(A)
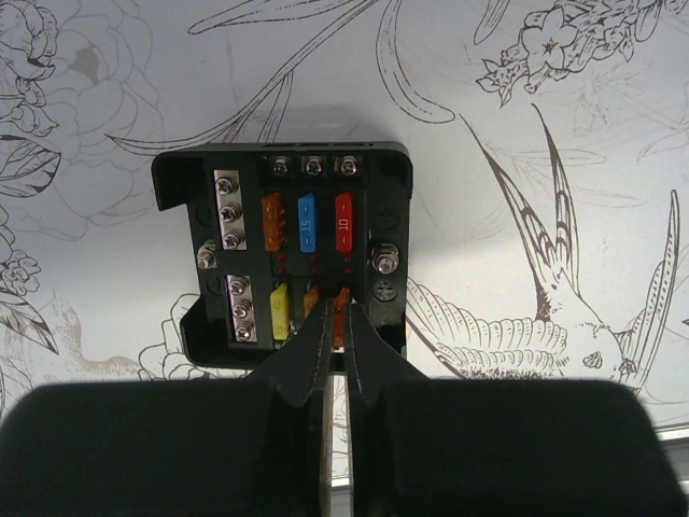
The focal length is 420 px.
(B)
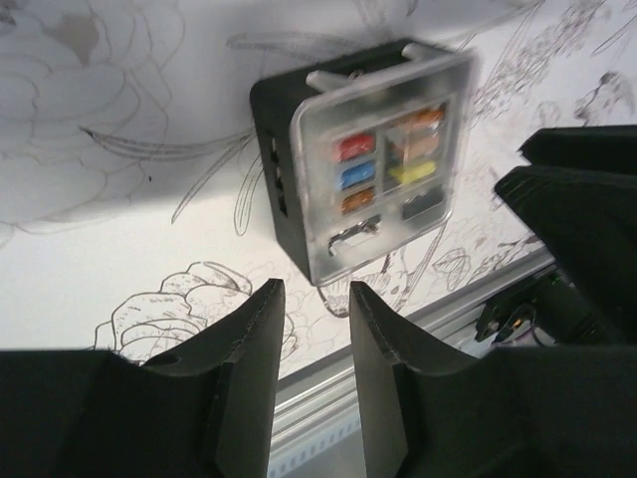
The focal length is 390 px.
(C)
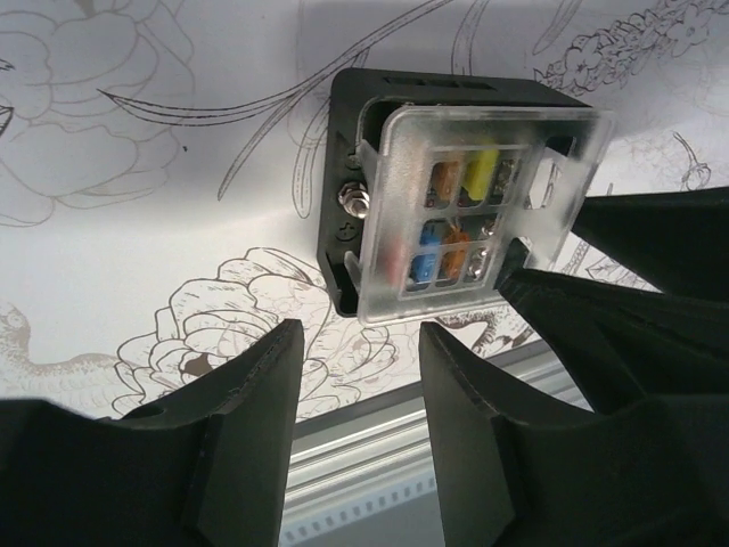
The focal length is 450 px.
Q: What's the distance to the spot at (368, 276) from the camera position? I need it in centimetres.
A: 15.8 cm
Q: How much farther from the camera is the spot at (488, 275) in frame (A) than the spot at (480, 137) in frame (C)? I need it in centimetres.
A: 4.0 cm
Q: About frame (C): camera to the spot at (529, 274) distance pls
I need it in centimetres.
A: 15.3 cm
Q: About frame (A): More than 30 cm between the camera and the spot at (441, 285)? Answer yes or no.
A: No
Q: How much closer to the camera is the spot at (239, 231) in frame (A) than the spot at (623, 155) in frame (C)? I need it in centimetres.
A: 6.4 cm
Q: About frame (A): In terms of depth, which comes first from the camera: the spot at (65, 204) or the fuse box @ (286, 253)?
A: The fuse box @ (286, 253)
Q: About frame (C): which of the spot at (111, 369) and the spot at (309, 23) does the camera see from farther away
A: The spot at (111, 369)
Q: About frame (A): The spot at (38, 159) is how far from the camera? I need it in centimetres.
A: 18.2 cm
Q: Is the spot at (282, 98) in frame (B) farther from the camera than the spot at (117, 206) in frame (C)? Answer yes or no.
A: No
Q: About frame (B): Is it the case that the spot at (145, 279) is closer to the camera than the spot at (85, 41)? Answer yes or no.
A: No
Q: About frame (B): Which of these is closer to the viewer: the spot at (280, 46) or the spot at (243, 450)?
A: The spot at (243, 450)
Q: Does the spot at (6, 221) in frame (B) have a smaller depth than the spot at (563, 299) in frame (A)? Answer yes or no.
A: Yes
